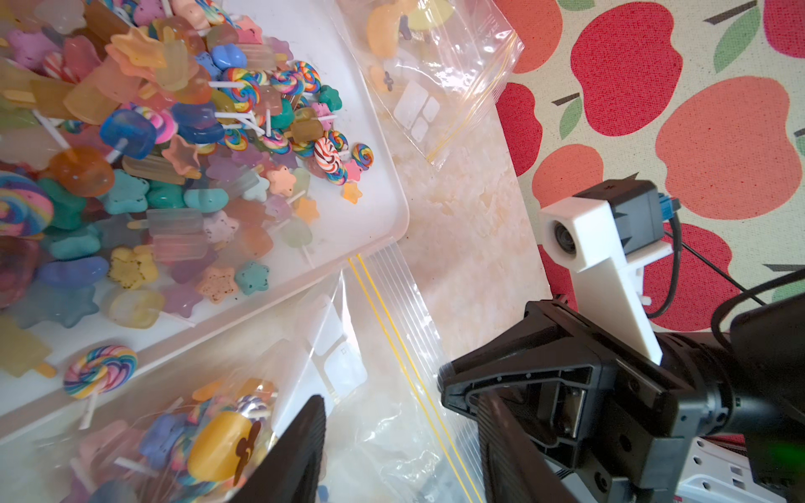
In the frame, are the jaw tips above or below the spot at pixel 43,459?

above

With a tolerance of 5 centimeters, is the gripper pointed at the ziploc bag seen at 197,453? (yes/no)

no

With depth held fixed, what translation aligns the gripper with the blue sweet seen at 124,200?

left by 14 centimeters, up by 4 centimeters

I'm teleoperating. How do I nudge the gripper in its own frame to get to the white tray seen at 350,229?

left by 5 centimeters, down by 2 centimeters, forward by 19 centimeters

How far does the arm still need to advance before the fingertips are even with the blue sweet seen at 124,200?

about 8 centimeters

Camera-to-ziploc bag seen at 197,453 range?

about 13 centimeters

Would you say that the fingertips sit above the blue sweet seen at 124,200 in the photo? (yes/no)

no

